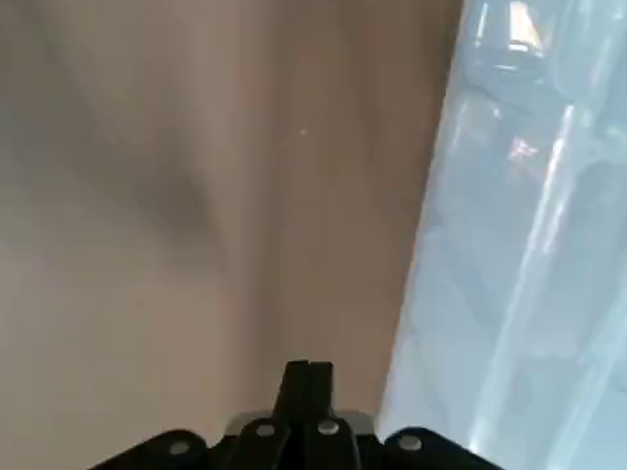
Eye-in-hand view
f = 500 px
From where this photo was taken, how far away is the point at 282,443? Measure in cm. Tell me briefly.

Its depth is about 10.9 centimetres.

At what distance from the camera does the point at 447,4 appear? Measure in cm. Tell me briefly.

Depth: 17.3 centimetres.

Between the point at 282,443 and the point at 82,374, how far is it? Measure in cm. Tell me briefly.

My estimate is 16.7 centimetres.

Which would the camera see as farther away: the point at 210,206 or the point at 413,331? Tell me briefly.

I'd go with the point at 413,331.

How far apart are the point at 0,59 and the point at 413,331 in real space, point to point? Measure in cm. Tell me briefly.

~19.9 centimetres

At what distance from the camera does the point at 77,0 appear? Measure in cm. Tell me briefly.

Around 16.6 centimetres.

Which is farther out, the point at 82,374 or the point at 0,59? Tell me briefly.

It's the point at 82,374.

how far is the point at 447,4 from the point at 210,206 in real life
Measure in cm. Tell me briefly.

Just about 12.0 centimetres.

